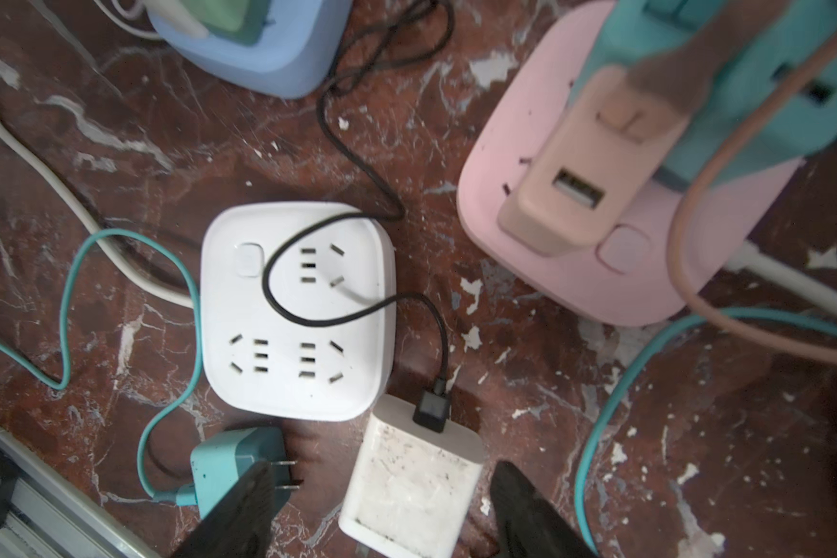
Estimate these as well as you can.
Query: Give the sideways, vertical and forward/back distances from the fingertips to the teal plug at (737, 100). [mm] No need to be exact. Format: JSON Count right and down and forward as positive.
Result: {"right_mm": 86, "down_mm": -90, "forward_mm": 25}
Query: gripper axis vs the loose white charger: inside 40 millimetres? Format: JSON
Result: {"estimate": false}
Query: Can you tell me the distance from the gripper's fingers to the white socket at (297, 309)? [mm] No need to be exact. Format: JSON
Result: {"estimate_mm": 82}
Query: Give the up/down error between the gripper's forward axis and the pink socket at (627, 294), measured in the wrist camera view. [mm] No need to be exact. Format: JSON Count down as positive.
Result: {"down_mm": -31}
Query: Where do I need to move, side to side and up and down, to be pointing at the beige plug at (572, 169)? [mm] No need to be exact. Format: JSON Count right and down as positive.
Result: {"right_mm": 52, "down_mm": -76}
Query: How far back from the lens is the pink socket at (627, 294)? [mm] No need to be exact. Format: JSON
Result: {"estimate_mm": 123}
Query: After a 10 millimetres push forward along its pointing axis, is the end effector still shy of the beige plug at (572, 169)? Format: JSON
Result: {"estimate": true}
